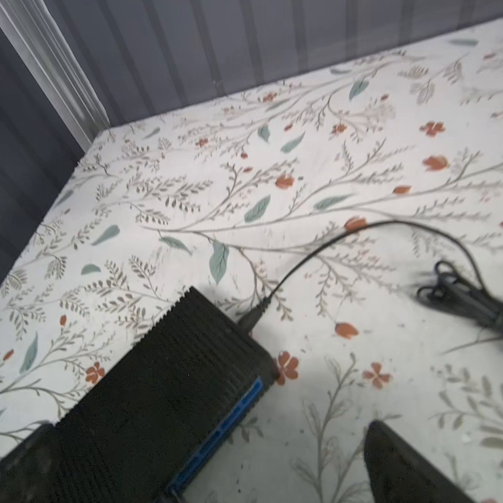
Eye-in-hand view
### I need the approach-axis distance from the fingertips to the black switch at 166,384. Report lengths in cm.
5.6

### Does the end effector have to travel left to line up with the black switch at 166,384?
yes

